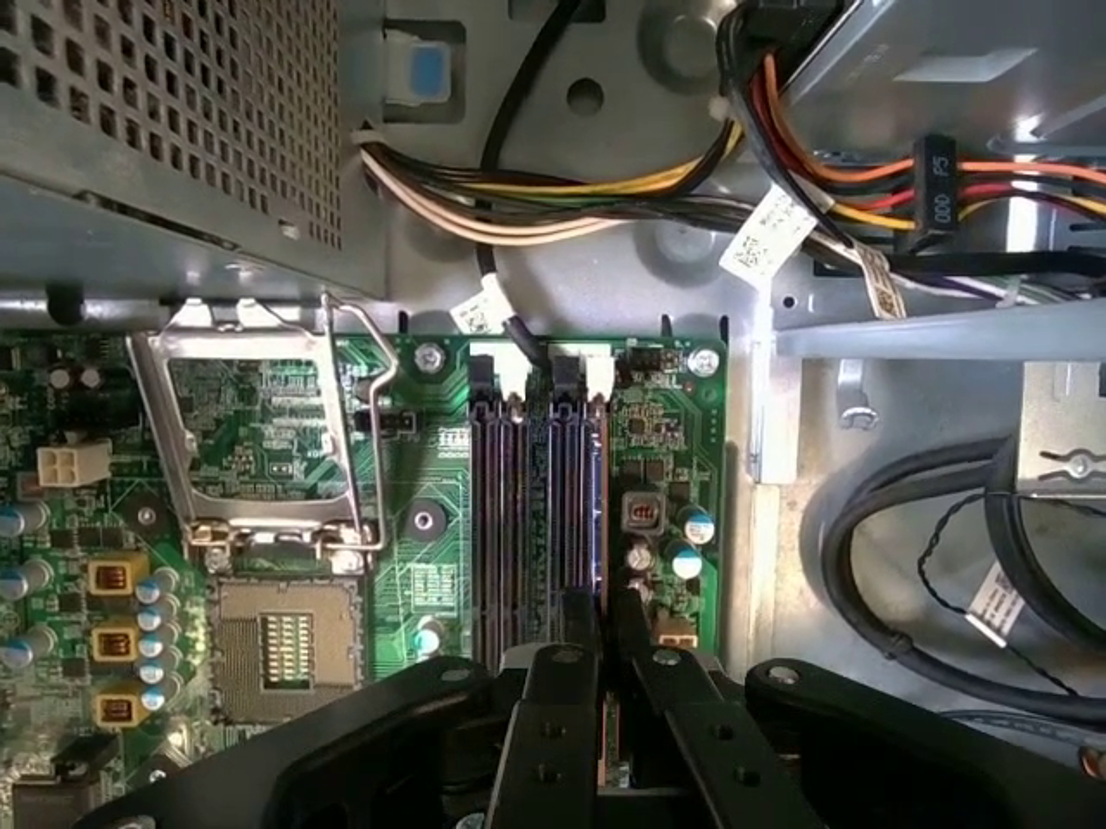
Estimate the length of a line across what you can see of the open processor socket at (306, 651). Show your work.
Actual size ~ 3.9 cm
Endpoints: (216, 651), (360, 651)
Apparent size = 360 - 216 = 144 px
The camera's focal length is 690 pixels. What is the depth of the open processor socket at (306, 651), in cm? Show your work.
Depth = focal length * actual size / apparent size = 690 * 3.9 / 144 = 18.7 cm
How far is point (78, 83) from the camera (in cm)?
6.3
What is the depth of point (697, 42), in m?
0.182
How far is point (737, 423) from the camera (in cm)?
18.9
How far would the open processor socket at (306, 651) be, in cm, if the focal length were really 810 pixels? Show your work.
Depth = focal length * actual size / apparent size = 810 * 3.9 / 144 = 21.9 cm
